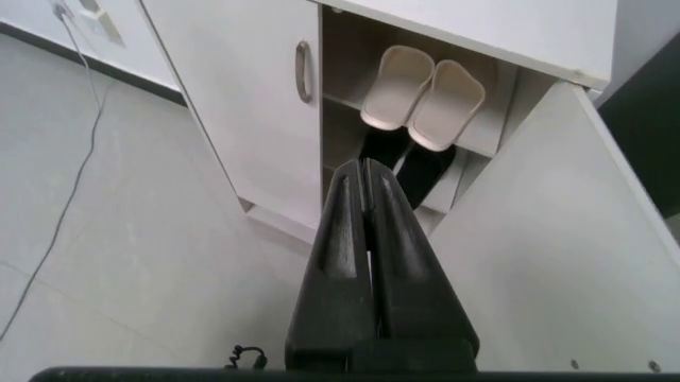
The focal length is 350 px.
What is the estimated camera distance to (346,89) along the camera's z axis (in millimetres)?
610

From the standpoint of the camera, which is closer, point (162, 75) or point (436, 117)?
point (436, 117)

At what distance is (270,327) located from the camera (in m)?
1.057

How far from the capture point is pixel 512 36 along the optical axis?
34.4 centimetres

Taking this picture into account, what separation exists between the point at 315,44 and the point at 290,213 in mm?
625

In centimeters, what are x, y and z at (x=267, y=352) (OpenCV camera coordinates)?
(-21.3, 49.0, 103.3)

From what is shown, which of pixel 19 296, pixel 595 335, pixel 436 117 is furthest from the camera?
pixel 19 296

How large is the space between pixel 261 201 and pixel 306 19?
66.6 centimetres

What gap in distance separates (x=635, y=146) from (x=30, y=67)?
1990mm

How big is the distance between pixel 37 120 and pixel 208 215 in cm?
81.4

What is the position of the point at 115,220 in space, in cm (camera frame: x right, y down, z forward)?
(-76.1, 10.9, 118.1)

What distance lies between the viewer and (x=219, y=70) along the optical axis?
54.8cm

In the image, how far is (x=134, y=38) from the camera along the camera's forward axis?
1140mm

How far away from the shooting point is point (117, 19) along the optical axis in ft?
3.575

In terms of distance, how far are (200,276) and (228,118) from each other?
654mm

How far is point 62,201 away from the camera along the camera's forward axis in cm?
120.7

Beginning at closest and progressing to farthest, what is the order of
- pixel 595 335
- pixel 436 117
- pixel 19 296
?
pixel 595 335 → pixel 436 117 → pixel 19 296

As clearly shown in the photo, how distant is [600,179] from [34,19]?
181.1 centimetres

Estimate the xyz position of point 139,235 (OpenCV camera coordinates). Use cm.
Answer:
(-66.6, 15.6, 116.2)

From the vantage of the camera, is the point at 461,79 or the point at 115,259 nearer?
the point at 461,79

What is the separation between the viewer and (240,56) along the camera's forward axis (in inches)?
19.73

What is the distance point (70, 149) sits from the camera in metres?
1.287

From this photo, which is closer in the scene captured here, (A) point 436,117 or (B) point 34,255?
(A) point 436,117
